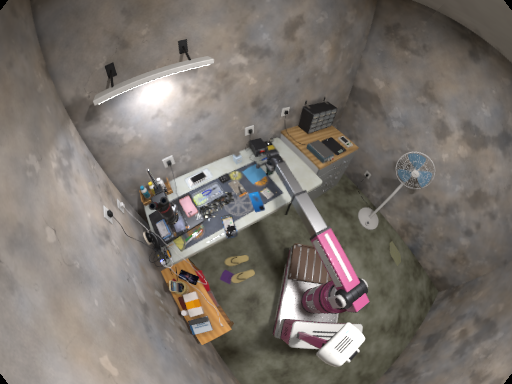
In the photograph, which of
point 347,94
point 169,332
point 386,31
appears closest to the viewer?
point 169,332

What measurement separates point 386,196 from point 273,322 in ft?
6.53

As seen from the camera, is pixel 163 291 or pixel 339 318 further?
pixel 339 318

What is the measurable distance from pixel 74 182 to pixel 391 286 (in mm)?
2874

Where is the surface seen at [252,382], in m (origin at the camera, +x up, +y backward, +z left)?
(-1.735, -1.095, 0.032)

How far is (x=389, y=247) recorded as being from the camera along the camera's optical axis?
6.295 ft

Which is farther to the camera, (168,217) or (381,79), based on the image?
(381,79)

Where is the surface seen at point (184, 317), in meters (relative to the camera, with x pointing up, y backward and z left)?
(-0.973, -1.169, 0.554)

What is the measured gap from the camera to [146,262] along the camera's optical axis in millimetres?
1105

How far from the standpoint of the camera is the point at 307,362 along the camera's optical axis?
1218mm

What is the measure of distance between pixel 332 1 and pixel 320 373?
3206 mm

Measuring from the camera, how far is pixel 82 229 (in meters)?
0.52

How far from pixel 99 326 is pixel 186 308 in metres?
0.86

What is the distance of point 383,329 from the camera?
1343mm

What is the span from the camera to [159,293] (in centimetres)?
101.6

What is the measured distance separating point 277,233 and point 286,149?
0.90m

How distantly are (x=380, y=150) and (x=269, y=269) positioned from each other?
1846 mm

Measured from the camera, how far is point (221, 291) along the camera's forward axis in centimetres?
162.0

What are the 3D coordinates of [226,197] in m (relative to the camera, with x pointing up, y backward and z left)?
(-0.039, -1.336, 0.210)

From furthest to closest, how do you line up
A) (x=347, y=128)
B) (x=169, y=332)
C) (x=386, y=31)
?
1. (x=347, y=128)
2. (x=386, y=31)
3. (x=169, y=332)

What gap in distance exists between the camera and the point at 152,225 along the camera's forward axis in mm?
1156

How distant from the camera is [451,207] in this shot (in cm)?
122.2

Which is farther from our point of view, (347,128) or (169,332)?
(347,128)
